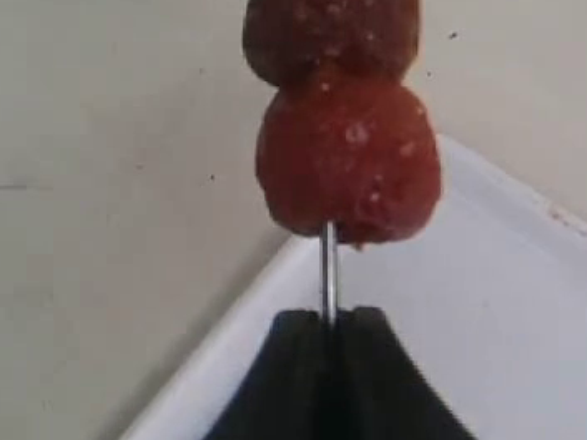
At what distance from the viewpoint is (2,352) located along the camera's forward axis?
41.5 centimetres

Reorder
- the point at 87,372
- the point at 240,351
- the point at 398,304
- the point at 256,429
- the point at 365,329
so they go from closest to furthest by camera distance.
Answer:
the point at 256,429 → the point at 365,329 → the point at 398,304 → the point at 240,351 → the point at 87,372

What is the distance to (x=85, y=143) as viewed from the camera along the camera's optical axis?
460 mm

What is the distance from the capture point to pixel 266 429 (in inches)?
3.41

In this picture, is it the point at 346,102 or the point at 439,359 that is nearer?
the point at 346,102

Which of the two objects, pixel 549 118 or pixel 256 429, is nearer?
pixel 256 429

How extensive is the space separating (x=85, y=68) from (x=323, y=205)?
0.42 m

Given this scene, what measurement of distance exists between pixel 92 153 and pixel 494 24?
0.758 ft

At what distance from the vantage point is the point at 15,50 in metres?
0.56

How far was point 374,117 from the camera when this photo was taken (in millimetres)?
110

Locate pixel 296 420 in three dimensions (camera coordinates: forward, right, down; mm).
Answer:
(89, 0, 21)

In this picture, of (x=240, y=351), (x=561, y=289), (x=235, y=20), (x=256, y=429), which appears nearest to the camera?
(x=256, y=429)

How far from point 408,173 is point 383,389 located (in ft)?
0.10

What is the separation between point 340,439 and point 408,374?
0.02 meters

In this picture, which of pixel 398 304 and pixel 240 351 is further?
pixel 240 351

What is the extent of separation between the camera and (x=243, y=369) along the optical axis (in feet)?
1.07

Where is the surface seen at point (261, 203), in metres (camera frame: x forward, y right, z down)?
(0.365, -0.014, -0.007)

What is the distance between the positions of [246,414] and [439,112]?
0.26m

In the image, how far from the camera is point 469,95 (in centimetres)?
32.8

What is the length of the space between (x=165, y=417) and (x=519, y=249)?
0.15 metres

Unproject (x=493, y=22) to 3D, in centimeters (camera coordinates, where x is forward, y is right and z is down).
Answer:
(33.9, 8.4, -8.4)

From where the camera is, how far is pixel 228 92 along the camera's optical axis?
41.4 centimetres

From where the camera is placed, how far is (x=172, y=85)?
0.44m
